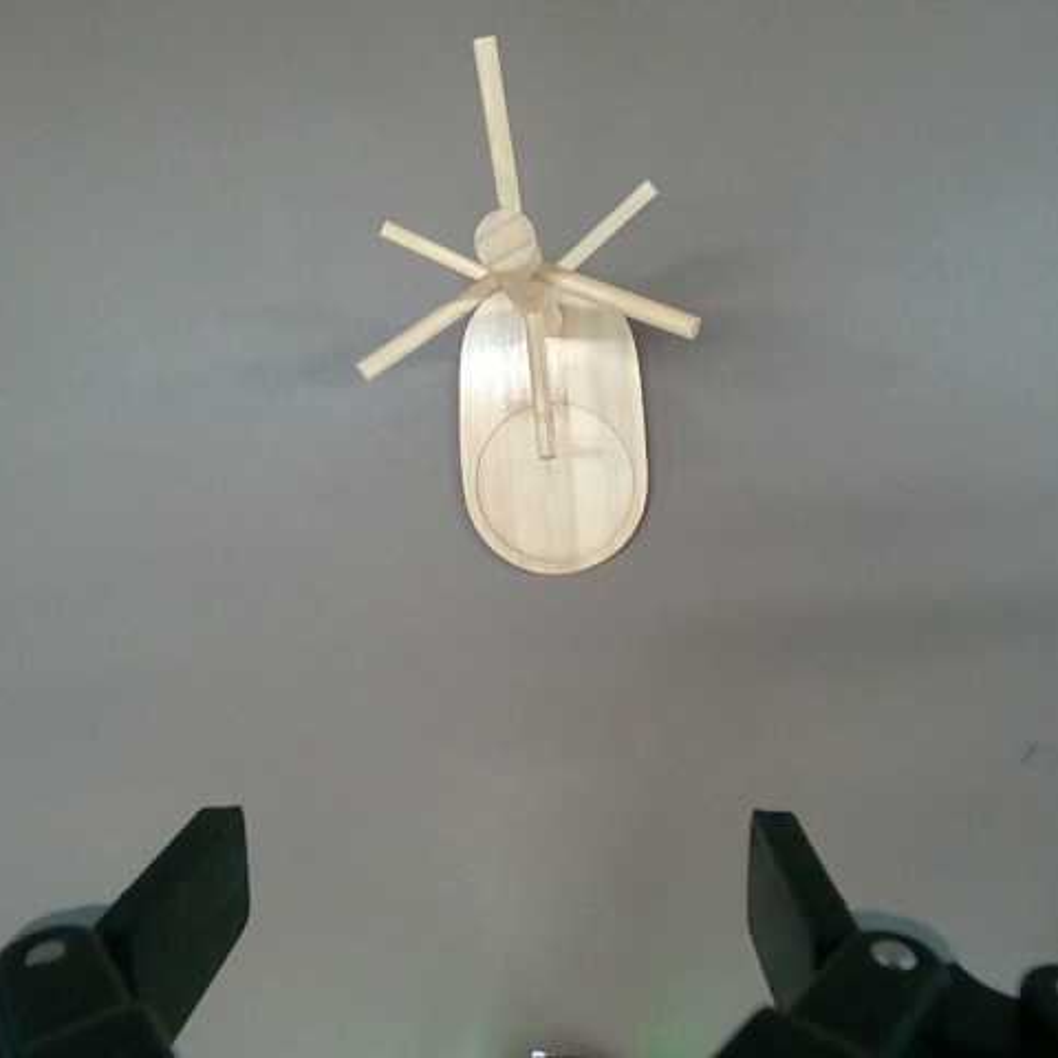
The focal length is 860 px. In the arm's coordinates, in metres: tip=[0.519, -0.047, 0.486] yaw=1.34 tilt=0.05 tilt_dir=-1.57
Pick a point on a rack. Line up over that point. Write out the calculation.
Rack: at (549, 419)
Spot straight below the gripper: (569, 557)
Error right in the image ≈ -0.010 m
Error up in the image ≈ 0.101 m
Image right, in the arm's axes = (cos(yaw), sin(yaw)) = (cos(1.34), sin(1.34)) = (0.229, 0.973)
Image up, in the arm's axes = (-sin(yaw), cos(yaw)) = (-0.973, 0.229)
Move = error right * image right + error up * image up = -0.010 * (0.229, 0.973) + 0.101 * (-0.973, 0.229) = (-0.101, 0.013) m
New position = tip + move = (0.519, -0.047) + (-0.101, 0.013) = (0.418, -0.034) m
Distance to move = sqrt((-0.101)^2 + 0.013^2) = 0.102 m
Lined up before moving (within 0.02 m)? 0.102 >= 0.02, so no
